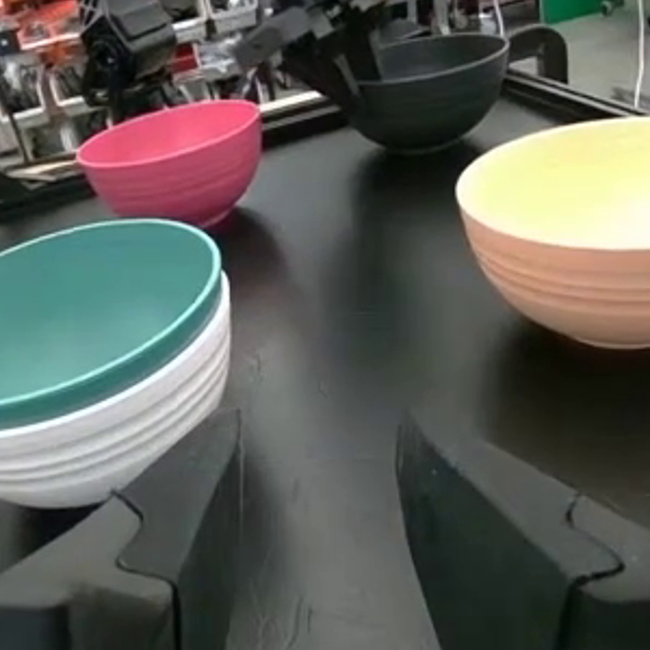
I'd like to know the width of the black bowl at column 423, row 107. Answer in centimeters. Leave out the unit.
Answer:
11.5
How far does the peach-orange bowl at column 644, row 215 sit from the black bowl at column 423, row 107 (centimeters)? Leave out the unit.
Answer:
22.4
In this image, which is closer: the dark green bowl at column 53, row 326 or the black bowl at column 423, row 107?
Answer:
dark green bowl
